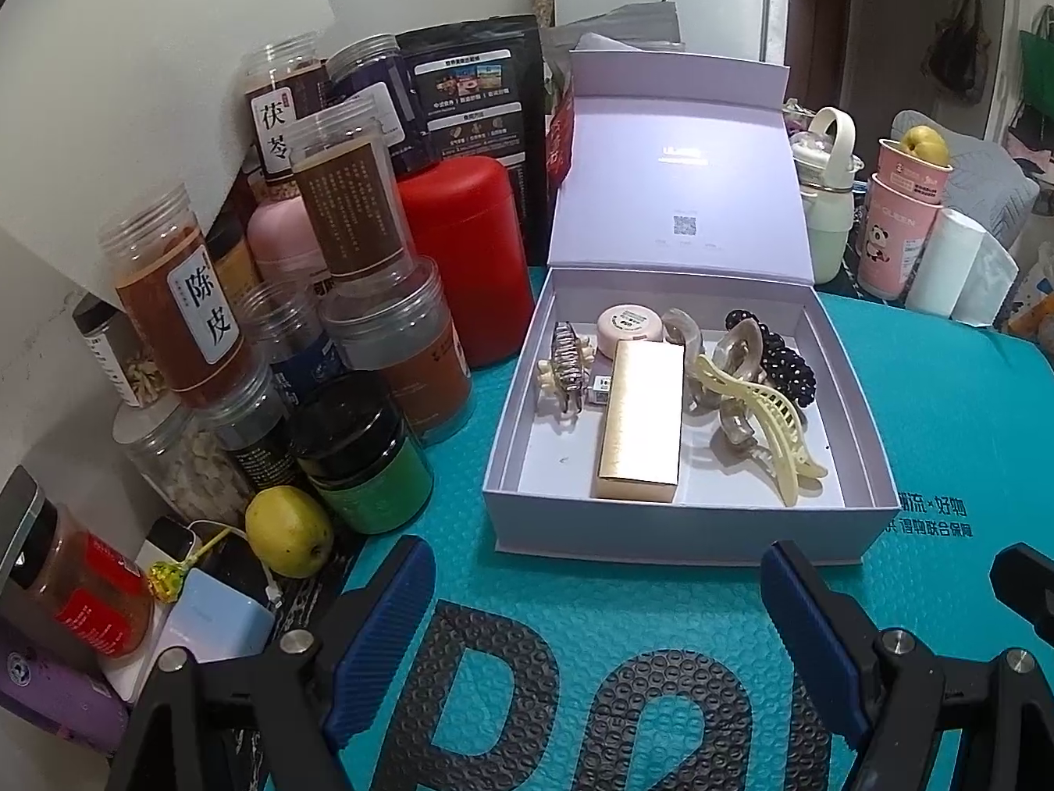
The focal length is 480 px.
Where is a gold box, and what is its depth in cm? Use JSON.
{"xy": [640, 452], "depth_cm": 26.3}
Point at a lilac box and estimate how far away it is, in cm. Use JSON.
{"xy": [679, 206], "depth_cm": 38.1}
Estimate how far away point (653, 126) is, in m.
0.407
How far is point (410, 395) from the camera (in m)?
0.291
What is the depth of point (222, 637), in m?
0.189
